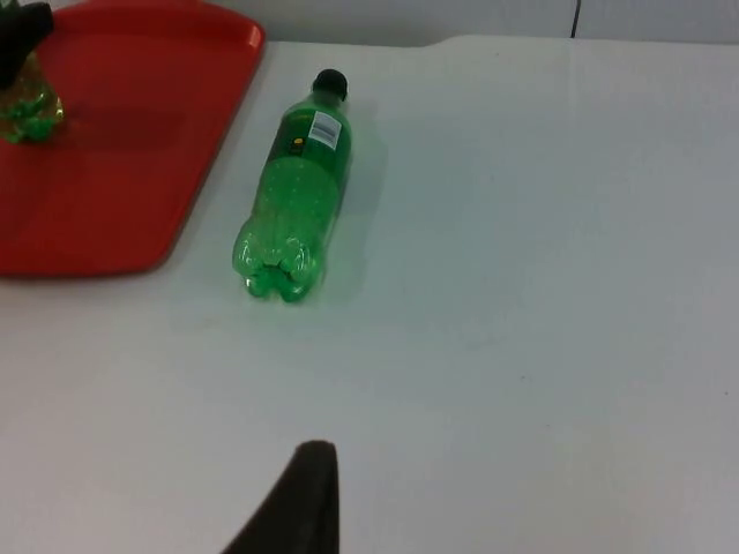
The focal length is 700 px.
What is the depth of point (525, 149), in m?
0.610
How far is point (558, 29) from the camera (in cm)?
71.2
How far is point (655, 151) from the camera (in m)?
0.601
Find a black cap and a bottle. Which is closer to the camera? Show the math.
Black cap: pixel (329, 81), depth ≈ 62.3 cm
Bottle: pixel (281, 242), depth ≈ 48.2 cm
Comparison: 48.2 < 62.3
Closer: bottle
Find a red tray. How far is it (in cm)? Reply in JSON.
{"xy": [150, 75], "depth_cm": 70.0}
